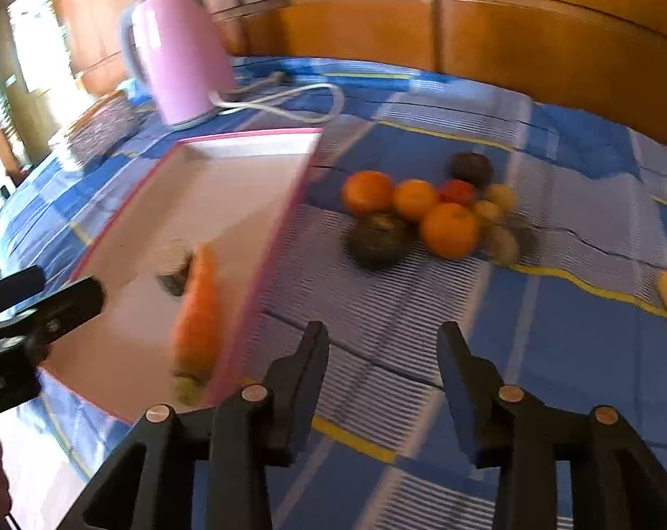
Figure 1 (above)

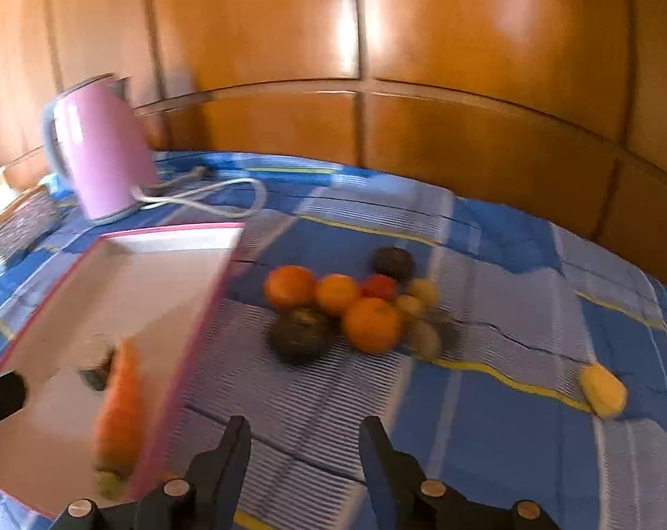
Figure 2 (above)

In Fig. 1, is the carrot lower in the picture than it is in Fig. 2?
no
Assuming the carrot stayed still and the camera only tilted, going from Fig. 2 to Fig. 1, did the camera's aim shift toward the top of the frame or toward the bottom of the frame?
toward the bottom of the frame
